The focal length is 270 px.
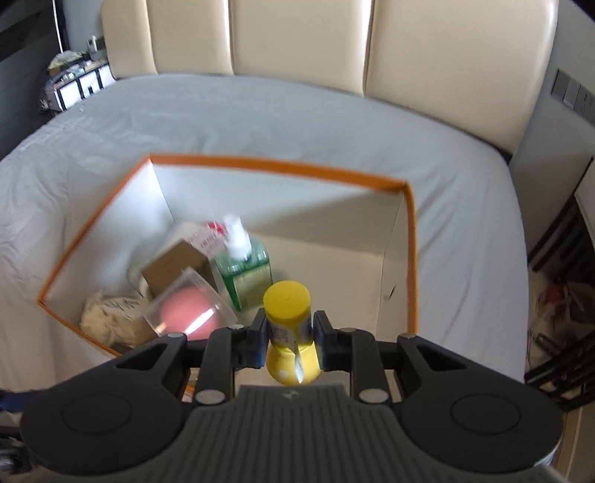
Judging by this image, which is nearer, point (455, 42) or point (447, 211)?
point (447, 211)

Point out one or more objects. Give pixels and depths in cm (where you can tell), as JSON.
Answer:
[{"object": "green spray bottle", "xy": [245, 273], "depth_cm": 24.1}, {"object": "yellow bottle", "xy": [288, 319], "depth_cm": 11.6}, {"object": "brown carton", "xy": [178, 269]}, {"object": "clear cup", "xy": [193, 308]}, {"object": "orange box", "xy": [411, 260], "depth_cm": 20.1}]

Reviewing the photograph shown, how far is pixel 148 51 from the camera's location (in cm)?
87.6

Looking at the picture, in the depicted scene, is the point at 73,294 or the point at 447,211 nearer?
the point at 73,294

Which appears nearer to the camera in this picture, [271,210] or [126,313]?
[126,313]

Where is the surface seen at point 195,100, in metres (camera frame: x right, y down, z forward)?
(-0.287, -0.438, 0.698)

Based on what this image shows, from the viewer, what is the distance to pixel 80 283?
0.213m

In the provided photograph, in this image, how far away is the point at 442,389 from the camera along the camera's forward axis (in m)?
0.054

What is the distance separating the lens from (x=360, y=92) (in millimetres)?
688

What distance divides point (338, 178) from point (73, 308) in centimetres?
29.1

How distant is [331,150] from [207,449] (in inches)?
20.24

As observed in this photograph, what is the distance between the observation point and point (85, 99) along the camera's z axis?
0.957 m

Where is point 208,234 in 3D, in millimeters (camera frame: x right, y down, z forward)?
(-106, -19, 336)

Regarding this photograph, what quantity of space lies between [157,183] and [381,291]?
0.299m

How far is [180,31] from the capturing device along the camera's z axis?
0.749 m

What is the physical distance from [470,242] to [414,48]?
509mm

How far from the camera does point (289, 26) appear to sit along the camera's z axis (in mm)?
615

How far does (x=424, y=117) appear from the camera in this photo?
2.056 feet
